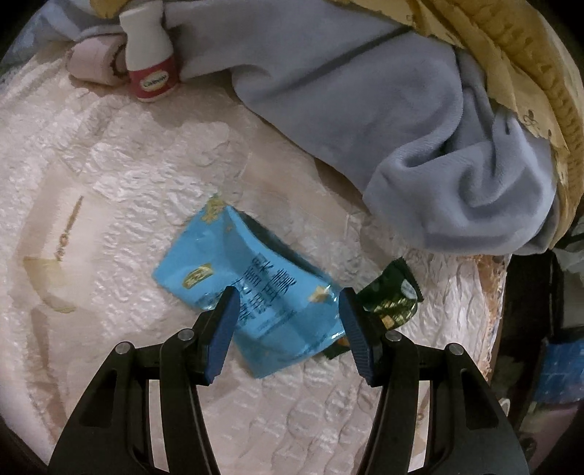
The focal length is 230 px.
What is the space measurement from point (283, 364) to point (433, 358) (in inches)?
3.58

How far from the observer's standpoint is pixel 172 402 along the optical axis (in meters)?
0.044

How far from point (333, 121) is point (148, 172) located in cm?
14.6

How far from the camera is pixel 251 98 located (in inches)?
5.98

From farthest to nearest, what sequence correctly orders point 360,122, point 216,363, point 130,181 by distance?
point 130,181, point 360,122, point 216,363

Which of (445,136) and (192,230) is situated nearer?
(445,136)

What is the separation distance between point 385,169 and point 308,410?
0.180 meters

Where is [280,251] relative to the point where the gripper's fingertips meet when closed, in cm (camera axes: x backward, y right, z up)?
(-0.3, -0.5, 2.7)

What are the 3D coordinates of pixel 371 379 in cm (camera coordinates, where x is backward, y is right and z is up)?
(-6.3, 2.9, -4.8)

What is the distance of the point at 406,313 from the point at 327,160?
0.410 ft

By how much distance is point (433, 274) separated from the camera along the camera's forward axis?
17.9 centimetres

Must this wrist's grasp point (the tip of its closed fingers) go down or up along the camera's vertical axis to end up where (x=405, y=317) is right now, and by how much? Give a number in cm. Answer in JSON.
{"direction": "down", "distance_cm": 2.1}

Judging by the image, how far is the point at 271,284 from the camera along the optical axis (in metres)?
0.126

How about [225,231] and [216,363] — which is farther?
[225,231]

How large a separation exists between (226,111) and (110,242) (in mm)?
145

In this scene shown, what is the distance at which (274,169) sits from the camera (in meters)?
0.171

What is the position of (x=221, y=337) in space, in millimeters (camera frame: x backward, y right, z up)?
(-83, -28, -40)

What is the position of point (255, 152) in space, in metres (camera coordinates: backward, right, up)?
(-0.170, -0.027, 0.069)

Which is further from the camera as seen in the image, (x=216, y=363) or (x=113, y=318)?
(x=113, y=318)

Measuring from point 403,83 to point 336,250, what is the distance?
0.422ft

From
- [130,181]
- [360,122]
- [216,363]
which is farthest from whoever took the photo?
[130,181]

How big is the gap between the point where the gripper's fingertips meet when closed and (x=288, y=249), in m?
0.030

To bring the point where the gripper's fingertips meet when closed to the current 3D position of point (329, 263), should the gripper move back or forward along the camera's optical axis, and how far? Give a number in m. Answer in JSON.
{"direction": "forward", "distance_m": 0.039}

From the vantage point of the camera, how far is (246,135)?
0.556ft

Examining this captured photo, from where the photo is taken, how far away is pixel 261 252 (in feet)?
0.424

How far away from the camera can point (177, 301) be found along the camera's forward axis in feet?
0.464

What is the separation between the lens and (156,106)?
16.2 cm
